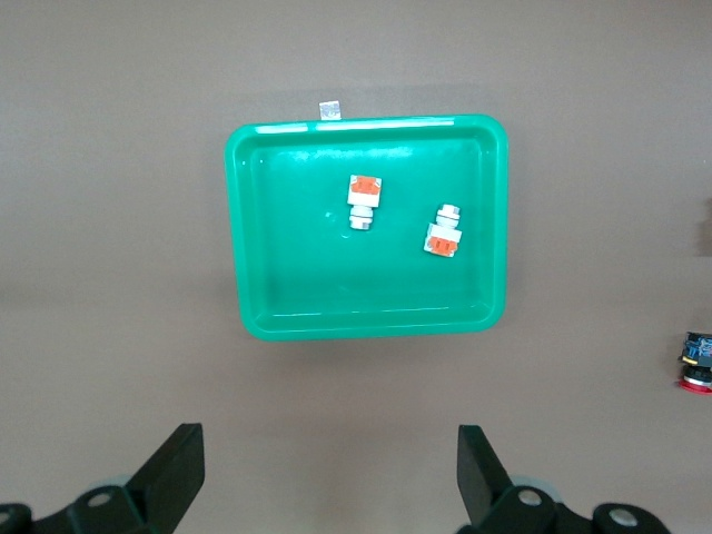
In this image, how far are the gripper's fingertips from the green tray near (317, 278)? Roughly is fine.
Approx. 16 inches.
